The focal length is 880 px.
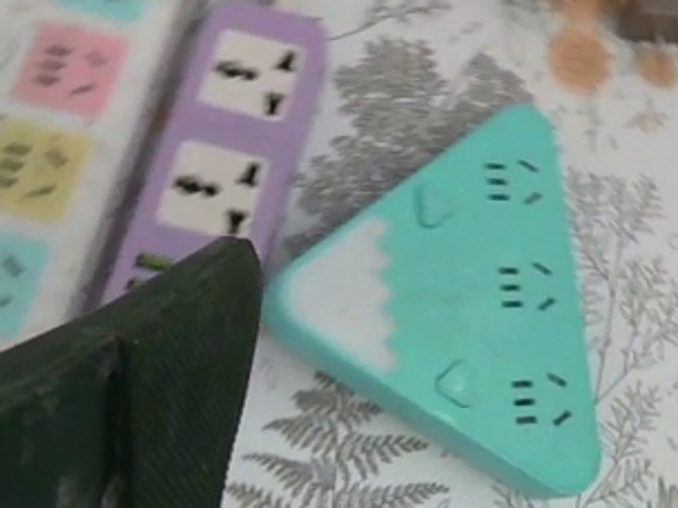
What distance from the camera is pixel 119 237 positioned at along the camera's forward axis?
0.355 metres

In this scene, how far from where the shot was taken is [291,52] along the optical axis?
35.2 cm

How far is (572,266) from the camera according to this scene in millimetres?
334

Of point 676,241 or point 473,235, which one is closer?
point 473,235

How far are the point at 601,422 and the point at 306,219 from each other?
14.5 cm

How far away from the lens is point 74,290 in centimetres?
32.9

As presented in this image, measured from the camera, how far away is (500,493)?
0.343 metres

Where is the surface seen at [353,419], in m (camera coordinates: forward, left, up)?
(0.348, -0.007, -0.063)

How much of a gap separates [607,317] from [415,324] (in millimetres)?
96

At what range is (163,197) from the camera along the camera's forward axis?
0.336 meters

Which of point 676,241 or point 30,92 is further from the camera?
point 676,241

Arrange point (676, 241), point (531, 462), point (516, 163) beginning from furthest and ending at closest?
point (676, 241) → point (516, 163) → point (531, 462)

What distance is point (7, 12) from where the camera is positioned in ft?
1.153

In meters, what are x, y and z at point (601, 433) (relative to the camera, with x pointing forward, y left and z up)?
(0.349, -0.105, -0.072)

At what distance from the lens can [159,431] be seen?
114mm

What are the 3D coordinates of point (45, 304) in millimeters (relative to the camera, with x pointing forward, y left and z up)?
(326, 100, -16)

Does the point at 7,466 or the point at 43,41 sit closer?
the point at 7,466

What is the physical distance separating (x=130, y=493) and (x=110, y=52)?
0.272m

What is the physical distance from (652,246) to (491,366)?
0.104 m

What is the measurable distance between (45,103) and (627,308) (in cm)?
24.5

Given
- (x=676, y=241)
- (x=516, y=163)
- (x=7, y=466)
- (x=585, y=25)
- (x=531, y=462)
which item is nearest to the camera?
(x=7, y=466)

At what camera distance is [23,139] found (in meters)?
0.340

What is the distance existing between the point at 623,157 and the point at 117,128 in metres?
0.212
